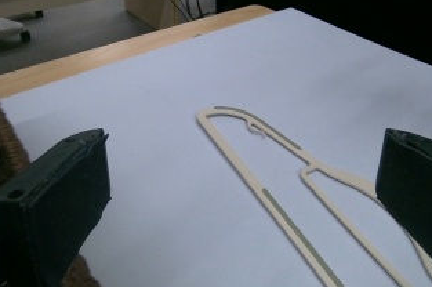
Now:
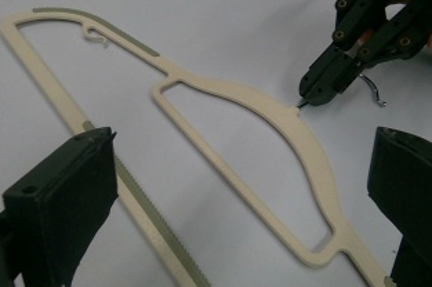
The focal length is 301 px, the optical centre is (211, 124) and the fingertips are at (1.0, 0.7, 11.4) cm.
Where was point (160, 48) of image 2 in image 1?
[300, 144]
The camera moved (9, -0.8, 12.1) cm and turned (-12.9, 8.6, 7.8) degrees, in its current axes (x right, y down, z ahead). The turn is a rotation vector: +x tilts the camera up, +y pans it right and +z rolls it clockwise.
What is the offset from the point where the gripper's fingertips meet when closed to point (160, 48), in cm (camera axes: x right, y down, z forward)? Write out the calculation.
In image 1: (300, 144)
Lens distortion: small
Without the rotation = (300, 144) rotated by (12.9, -8.6, -7.8) degrees = (251, 67)
Parallax in x = 251 − 160 = 91 px
Pixels from centre = 251 − 211 = 40 px
Depth = (focal length × move right − pixels from centre × move ahead) / parallax = (301 × 9 − 40 × 12.1) / 91 = (2709 − 484) / 91 = 2225 / 91 = 24.5 cm
Right of the camera = (x − centre x) × depth / focal length = (160 − 211) × 24.5 / 301 = -4.2 cm
Down from the camera = (y − centre y) × depth / focal length = (48 − 124) × 24.5 / 301 = -6.2 cm
Offset = (right, down, depth) − fingertips = (-4.2, -6.2, 24.5) − (1.0, 0.7, 11.4) = (-5.2, -6.9, 13.1) cm
Between the fingers? no
